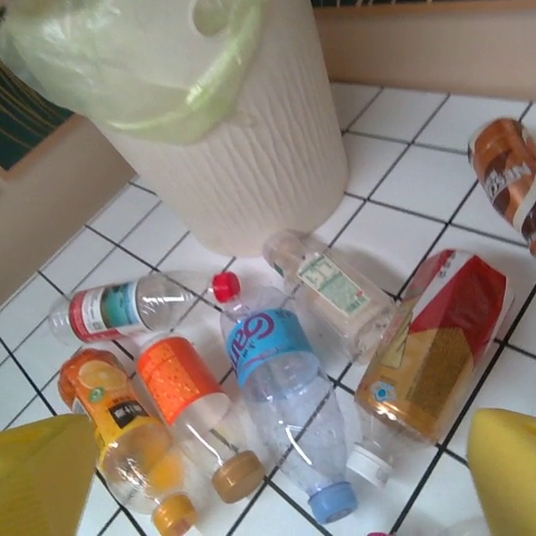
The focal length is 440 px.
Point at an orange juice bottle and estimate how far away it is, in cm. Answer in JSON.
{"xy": [143, 474], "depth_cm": 36.2}
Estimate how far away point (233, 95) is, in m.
0.351
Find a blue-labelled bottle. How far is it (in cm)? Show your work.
Pixel: (289, 395)
Edge pixels: (255, 422), (332, 386)
Span in pixels = sqrt((332 - 255)**2 + (422 - 386)**2) = 85 px
True span ~ 6.6 cm
Depth = focal length * true span / span in pixels = 440 * 6.6 / 85 = 34.2 cm
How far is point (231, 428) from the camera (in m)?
0.367
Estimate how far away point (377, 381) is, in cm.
31.2
